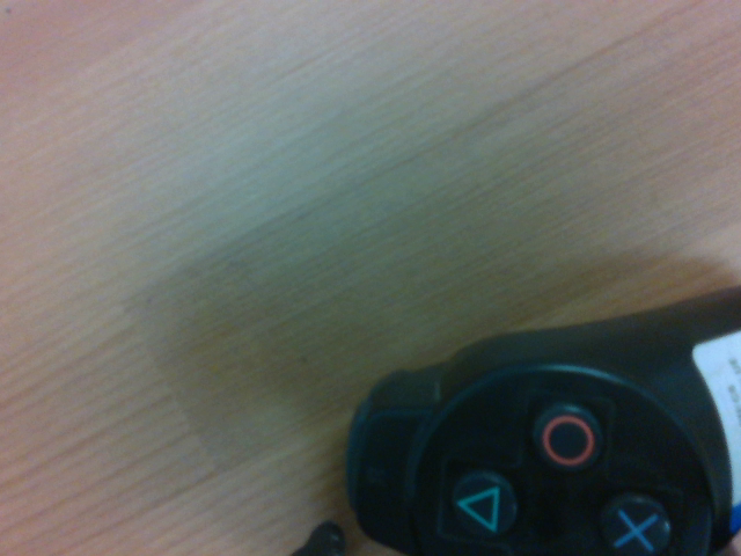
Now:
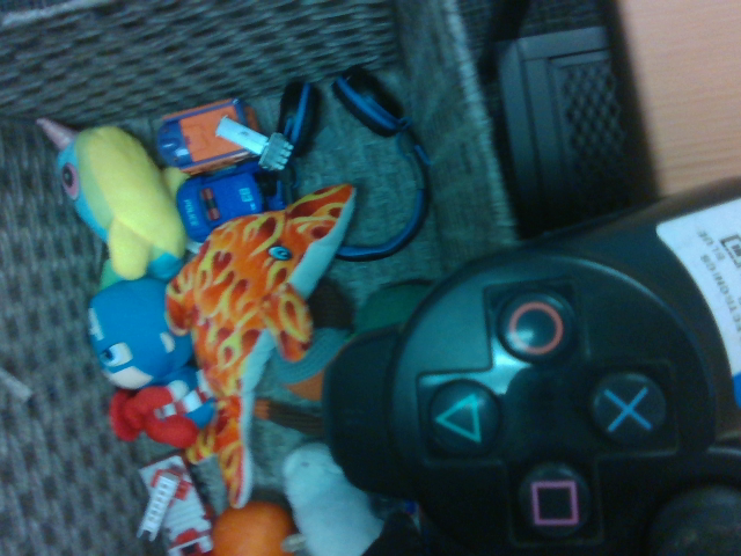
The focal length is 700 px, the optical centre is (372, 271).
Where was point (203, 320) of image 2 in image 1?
out of view
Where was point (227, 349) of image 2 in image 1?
out of view
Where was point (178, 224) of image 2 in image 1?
out of view
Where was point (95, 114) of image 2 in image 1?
out of view
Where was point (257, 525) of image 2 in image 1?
out of view
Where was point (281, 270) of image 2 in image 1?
out of view
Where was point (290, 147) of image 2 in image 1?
out of view
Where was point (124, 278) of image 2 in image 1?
out of view
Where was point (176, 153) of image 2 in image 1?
out of view
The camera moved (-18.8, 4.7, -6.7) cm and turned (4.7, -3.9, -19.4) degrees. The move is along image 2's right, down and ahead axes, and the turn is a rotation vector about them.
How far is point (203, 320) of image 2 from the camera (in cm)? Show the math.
Match in image 1: out of view, so can't triangulate
Estimated depth ~ 60.3 cm
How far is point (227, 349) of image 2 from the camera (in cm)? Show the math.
Match in image 1: out of view, so can't triangulate
Estimated depth ~ 60.4 cm
